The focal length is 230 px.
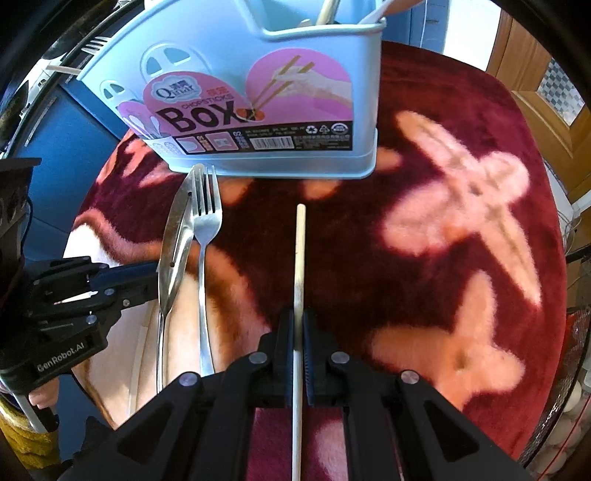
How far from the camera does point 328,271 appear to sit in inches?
4.91

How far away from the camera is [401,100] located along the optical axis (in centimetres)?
15.6

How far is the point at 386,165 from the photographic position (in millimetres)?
141

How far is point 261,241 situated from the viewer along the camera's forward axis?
13.8cm

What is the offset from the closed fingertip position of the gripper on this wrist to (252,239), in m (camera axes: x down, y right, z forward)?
(-0.048, -0.028, 0.011)

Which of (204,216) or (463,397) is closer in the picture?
(463,397)

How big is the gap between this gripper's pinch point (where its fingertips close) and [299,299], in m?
0.017

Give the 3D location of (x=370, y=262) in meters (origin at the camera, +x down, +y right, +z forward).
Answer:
(0.003, 0.041, 0.122)

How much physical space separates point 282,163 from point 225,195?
47 mm

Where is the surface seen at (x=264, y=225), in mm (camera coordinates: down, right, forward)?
(-20, -20, 141)

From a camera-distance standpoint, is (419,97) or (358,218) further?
(419,97)

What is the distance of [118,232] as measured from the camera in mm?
171

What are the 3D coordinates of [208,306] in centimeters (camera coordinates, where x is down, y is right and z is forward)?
(3.1, -5.5, 13.2)

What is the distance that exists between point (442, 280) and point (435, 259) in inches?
0.52

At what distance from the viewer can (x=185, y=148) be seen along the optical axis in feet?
0.459

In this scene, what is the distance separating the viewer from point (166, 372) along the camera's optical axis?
0.125 m

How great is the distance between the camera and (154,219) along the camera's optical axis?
0.541ft

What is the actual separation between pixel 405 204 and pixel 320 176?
0.059m

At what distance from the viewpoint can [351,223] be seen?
132 millimetres

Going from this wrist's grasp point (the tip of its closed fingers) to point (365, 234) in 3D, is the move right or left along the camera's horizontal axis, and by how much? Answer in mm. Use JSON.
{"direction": "right", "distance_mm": 39}

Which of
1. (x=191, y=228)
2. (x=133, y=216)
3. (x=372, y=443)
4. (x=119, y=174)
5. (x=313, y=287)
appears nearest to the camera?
(x=372, y=443)

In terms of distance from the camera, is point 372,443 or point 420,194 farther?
point 420,194

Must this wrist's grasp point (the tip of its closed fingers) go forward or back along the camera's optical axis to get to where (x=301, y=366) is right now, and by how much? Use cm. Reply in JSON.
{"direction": "back", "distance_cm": 2.2}

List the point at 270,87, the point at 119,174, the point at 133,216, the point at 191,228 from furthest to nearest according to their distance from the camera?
the point at 119,174 > the point at 133,216 > the point at 191,228 > the point at 270,87

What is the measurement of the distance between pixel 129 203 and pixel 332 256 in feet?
0.670

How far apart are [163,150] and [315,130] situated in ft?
0.427
